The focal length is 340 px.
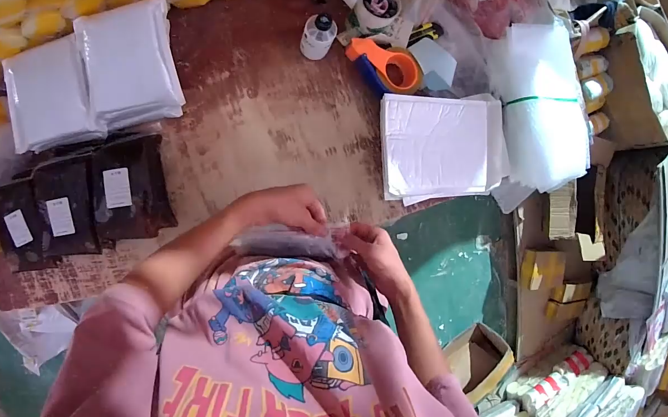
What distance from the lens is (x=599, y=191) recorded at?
1304mm

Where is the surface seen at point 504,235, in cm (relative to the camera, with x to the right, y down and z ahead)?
(83.3, 14.1, 152.4)

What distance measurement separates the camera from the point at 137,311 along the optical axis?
0.943 ft

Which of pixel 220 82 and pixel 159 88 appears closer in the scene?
pixel 159 88

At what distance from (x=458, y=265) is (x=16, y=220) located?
164.9 cm

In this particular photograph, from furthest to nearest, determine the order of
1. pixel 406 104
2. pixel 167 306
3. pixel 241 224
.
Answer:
pixel 406 104, pixel 241 224, pixel 167 306

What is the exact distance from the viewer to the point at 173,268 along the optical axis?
1.107ft

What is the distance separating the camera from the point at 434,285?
1.54 metres

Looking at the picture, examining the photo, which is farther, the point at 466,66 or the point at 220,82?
the point at 466,66

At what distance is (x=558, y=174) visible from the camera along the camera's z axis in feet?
2.22

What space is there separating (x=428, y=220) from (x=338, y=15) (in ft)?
3.38

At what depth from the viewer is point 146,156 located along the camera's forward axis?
0.56m

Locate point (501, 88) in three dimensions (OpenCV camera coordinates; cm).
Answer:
(39.7, -26.5, 69.4)

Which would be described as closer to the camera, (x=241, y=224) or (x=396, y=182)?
(x=241, y=224)

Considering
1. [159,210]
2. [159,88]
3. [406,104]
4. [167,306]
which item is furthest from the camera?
[406,104]

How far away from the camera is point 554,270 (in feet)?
4.92

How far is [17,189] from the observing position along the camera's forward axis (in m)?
0.44

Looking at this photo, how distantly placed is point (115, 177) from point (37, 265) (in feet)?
0.87

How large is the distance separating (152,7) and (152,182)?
12.62 inches

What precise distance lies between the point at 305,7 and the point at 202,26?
0.23 metres

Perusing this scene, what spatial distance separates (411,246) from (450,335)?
53.3 cm

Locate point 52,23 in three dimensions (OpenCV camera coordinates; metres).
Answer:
(-0.474, -0.317, 0.374)

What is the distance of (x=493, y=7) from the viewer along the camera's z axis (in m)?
0.66
